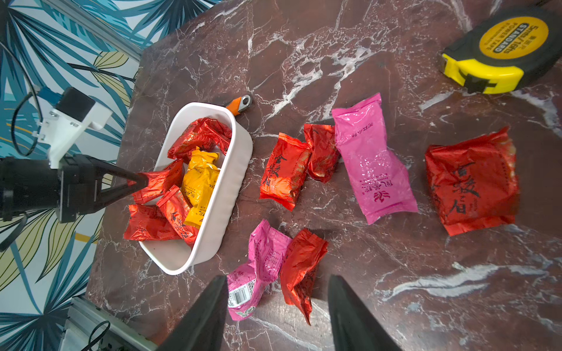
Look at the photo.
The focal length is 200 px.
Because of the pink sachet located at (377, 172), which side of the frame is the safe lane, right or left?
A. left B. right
A
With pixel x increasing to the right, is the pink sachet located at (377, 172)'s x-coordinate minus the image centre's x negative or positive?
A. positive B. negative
A
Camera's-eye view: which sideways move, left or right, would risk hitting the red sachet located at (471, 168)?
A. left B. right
B
